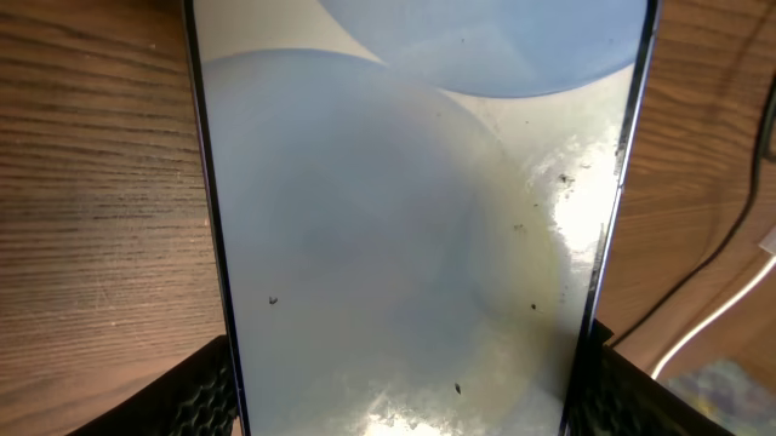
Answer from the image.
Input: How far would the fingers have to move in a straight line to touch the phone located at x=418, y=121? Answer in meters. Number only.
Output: 0.059
